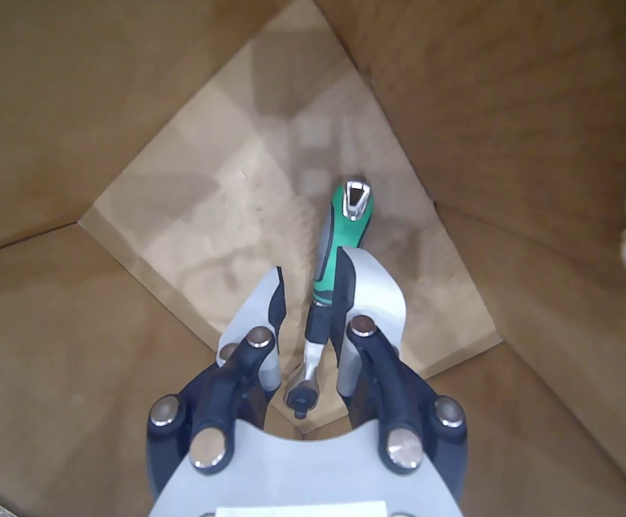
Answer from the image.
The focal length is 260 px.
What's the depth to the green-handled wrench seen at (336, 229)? 16.5cm
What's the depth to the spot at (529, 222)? 8.9cm
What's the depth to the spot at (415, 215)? 18.2cm
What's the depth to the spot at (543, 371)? 16.5cm
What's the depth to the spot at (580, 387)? 12.0cm
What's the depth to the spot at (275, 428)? 24.2cm
